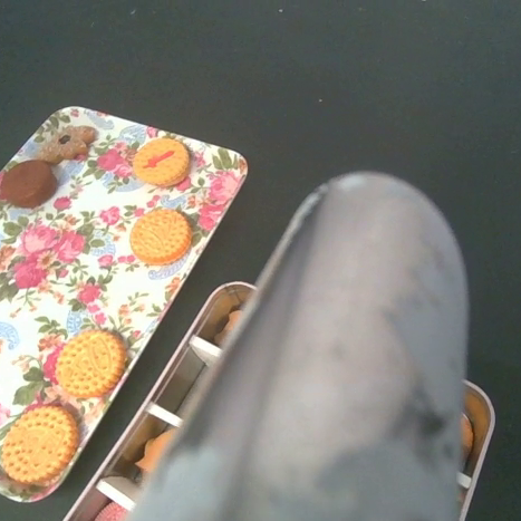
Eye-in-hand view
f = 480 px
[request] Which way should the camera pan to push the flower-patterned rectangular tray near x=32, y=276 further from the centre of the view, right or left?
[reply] right
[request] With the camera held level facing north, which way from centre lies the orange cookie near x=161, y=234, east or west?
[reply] west
